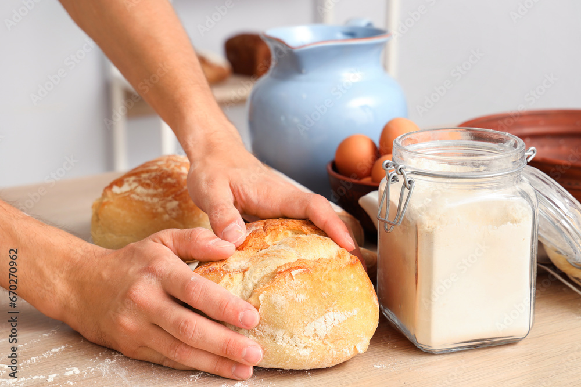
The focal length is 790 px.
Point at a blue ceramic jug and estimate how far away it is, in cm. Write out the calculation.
Location: (319, 96)
Edges: (272, 166), (370, 23)
Apparent span = sqrt((370 - 272)^2 + (166 - 23)^2) = 173 px
Physical span: about 18.9 cm
Depth = focal length * physical span / apparent span = 790 * 18.9 / 173 = 86.3 cm
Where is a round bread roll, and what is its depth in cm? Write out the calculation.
Location: (300, 294)
Edges: (244, 242), (362, 351)
Apparent span = sqrt((362 - 244)^2 + (351 - 242)^2) = 161 px
Physical span: about 11.9 cm
Depth = focal length * physical span / apparent span = 790 * 11.9 / 161 = 58.4 cm
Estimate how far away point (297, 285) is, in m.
0.581
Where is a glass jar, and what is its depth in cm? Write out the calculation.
Location: (457, 239)
Edges: (457, 128), (459, 349)
Apparent span = sqrt((459 - 457)^2 + (349 - 128)^2) = 221 px
Physical span: about 16.6 cm
Depth = focal length * physical span / apparent span = 790 * 16.6 / 221 = 59.3 cm
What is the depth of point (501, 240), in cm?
58.6
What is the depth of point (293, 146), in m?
0.867
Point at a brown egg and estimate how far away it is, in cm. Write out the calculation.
Location: (355, 156)
Edges: (344, 175), (368, 137)
Apparent span = sqrt((368 - 344)^2 + (175 - 137)^2) = 45 px
Physical span: about 4.5 cm
Depth = focal length * physical span / apparent span = 790 * 4.5 / 45 = 79.0 cm
